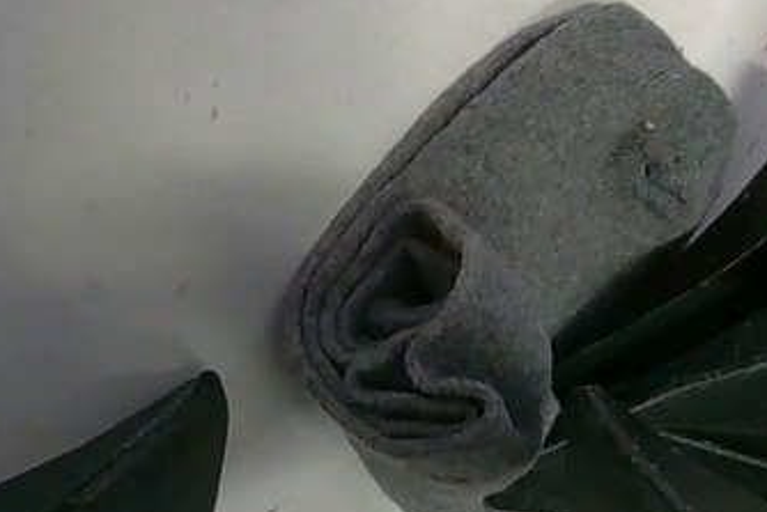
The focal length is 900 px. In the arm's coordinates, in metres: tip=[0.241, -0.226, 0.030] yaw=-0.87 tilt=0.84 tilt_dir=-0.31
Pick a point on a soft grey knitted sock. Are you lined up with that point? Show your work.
Soft grey knitted sock: at (570, 157)
Where the gripper would land, going straight down: (390, 401)
Error right in the picture ≈ 0.054 m
Error up in the picture ≈ 0.027 m
Picture right, in the arm's axes = (cos(yaw), sin(yaw)) = (cos(-0.87), sin(-0.87)) = (0.645, -0.764)
Picture up, in the arm's axes = (-sin(yaw), cos(yaw)) = (0.764, 0.645)
Move = error right · picture right + error up · picture up = 0.054 · (0.645, -0.764) + 0.027 · (0.764, 0.645) = (0.055, -0.024) m
Target = tip + move = (0.241, -0.226) + (0.055, -0.024) = (0.296, -0.250) m
Distance to move = √(0.055² + (-0.024)²) = 0.060 m
Lined up (within 0.02 m)? 0.060 ≥ 0.02, so no
